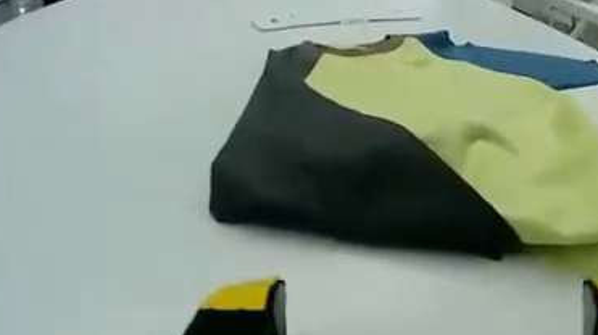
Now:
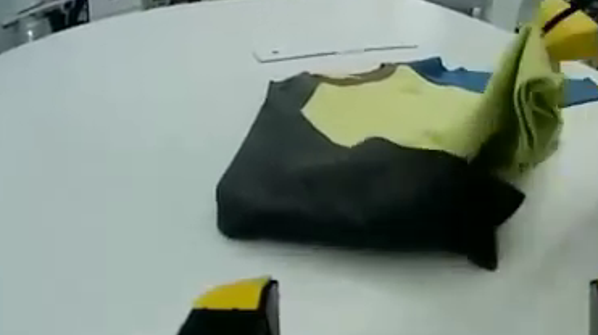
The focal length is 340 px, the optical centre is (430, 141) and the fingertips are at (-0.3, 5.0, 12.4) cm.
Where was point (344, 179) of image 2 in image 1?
[346, 156]
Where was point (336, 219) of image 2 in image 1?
[336, 201]
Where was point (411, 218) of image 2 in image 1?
[416, 203]
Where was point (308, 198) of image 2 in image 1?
[308, 177]
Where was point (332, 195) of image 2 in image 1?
[334, 174]
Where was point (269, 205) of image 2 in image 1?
[267, 184]
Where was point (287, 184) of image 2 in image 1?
[287, 161]
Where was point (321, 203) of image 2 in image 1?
[322, 182]
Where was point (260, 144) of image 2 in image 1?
[259, 116]
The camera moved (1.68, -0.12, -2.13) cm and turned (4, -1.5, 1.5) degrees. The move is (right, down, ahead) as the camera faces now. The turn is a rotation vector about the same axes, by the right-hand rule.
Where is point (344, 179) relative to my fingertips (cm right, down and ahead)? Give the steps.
Same point in image 1: (346, 156)
Lens distortion: too large to triangulate
Depth ≈ 20.8 cm
Right of the camera ≈ -5.4 cm
Down from the camera ≈ 2.4 cm
From the fingertips = (right, down, depth) - fingertips = (-5.4, 2.4, 20.8) - (-0.3, 5.0, 12.4) = (-5.1, -2.6, 8.4) cm
Would the fingertips close on that exact spot? no
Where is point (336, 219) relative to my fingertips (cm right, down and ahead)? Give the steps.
Same point in image 1: (336, 201)
Lens distortion: too large to triangulate
Depth ≈ 19.1 cm
Right of the camera ≈ -5.6 cm
Down from the camera ≈ 4.6 cm
From the fingertips = (right, down, depth) - fingertips = (-5.6, 4.6, 19.1) - (-0.3, 5.0, 12.4) = (-5.3, -0.4, 6.7) cm
Would the fingertips close on that exact spot? no
